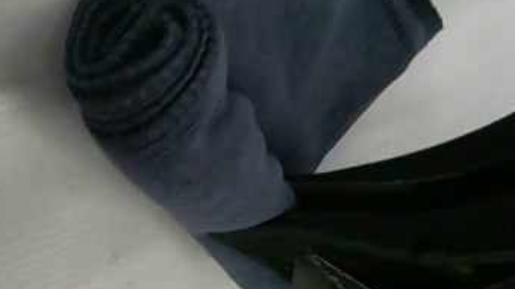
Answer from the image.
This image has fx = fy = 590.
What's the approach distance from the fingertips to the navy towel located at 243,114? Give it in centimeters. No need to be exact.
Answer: Approx. 6 cm.
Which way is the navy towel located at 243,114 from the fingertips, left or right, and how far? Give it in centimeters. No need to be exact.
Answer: Right 3 cm.
